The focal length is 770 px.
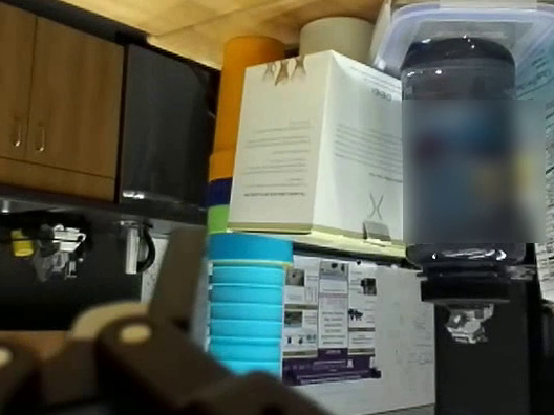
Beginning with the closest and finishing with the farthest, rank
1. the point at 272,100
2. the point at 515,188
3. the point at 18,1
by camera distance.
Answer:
the point at 515,188, the point at 272,100, the point at 18,1

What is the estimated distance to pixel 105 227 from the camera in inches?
120.10

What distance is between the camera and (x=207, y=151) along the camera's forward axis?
126.95 inches

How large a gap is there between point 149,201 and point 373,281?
2828 mm

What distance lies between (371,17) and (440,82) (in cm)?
15.1

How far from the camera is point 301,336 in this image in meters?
4.935

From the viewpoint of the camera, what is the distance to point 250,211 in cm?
67.1

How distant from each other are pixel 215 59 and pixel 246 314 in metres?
0.303

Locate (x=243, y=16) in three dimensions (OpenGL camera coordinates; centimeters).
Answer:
(-3.2, 18.5, -73.7)

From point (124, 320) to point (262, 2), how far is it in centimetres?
62.3

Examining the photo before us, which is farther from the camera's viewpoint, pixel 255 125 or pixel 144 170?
pixel 144 170

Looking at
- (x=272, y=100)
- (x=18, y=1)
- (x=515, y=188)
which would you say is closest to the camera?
(x=515, y=188)

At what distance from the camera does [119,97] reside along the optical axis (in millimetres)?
2921

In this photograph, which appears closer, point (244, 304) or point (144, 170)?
point (244, 304)

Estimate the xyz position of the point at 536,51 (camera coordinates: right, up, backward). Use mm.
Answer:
(209, 126, -612)

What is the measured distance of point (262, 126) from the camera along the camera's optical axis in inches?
26.91

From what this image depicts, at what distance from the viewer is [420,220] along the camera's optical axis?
0.625 m

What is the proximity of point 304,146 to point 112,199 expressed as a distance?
2.298 meters

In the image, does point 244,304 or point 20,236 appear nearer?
point 244,304

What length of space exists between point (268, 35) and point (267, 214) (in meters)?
0.221

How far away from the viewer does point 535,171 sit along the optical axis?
24.30 inches

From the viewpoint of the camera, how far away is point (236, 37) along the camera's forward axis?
78.3 centimetres

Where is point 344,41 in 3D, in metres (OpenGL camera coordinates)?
(0.064, 0.156, -0.715)
